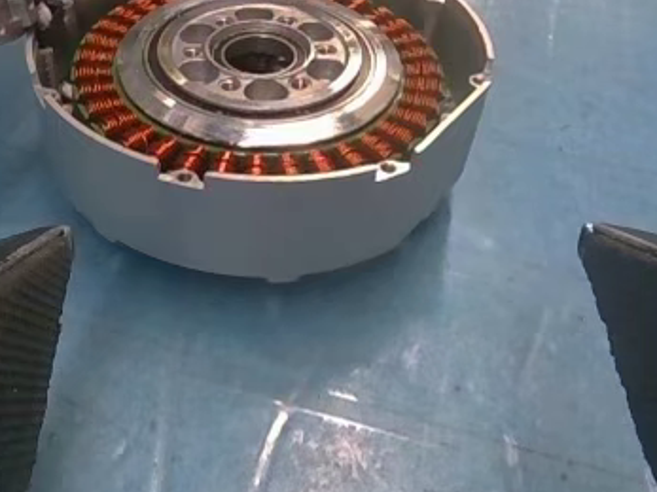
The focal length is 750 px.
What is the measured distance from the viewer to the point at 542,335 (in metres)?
0.150

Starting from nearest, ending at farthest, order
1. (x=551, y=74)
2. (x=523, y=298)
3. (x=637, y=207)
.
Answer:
(x=523, y=298), (x=637, y=207), (x=551, y=74)

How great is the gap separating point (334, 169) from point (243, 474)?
0.179ft

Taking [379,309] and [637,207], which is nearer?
[379,309]

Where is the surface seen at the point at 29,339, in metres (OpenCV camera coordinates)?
(-0.035, 0.011, 0.086)

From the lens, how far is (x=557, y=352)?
0.486 ft

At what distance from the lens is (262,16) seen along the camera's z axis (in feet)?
0.534

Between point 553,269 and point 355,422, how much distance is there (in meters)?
0.058

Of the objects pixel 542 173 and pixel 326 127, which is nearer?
pixel 326 127

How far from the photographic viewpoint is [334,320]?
14.5cm

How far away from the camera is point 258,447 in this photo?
126 millimetres

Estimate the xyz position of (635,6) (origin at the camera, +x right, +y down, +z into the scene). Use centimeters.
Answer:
(9.9, -7.8, 24.5)

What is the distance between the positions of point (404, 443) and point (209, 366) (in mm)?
36

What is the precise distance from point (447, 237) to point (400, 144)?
3.2cm

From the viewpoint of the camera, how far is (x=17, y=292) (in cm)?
8.1

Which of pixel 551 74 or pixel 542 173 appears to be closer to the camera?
pixel 542 173

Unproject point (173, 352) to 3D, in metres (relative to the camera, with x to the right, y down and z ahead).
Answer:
(-0.028, 0.020, 0.136)

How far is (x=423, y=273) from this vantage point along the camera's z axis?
6.16 inches

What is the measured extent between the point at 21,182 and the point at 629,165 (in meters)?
0.145

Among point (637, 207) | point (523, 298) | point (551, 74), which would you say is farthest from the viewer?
point (551, 74)

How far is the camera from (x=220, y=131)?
13.4 centimetres

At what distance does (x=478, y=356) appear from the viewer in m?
0.144
